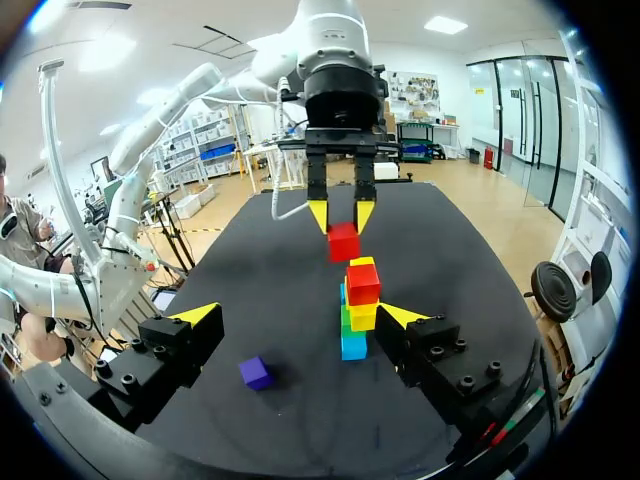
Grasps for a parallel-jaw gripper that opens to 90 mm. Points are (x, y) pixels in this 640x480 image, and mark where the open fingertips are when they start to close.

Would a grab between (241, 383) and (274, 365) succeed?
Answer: Yes

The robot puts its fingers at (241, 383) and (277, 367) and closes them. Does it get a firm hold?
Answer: Yes

